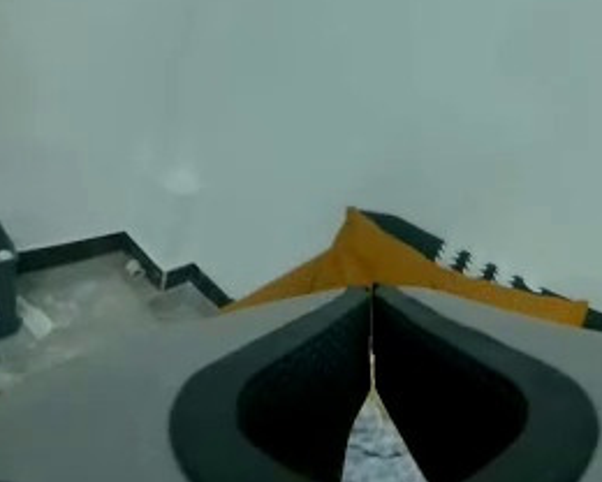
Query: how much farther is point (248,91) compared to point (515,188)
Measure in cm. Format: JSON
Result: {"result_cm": 27.9}
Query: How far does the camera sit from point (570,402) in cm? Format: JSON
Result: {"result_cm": 5.4}
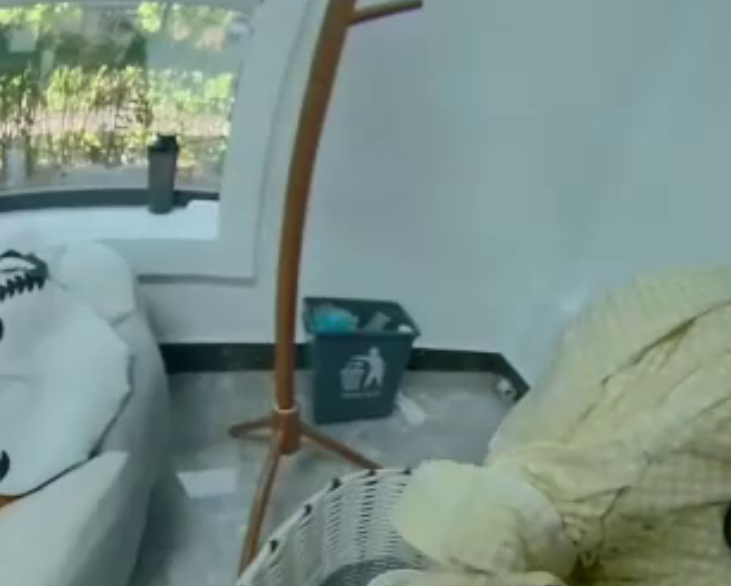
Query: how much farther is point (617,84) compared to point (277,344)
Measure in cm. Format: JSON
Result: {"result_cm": 27.7}
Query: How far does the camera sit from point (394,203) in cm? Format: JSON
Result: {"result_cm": 95.7}
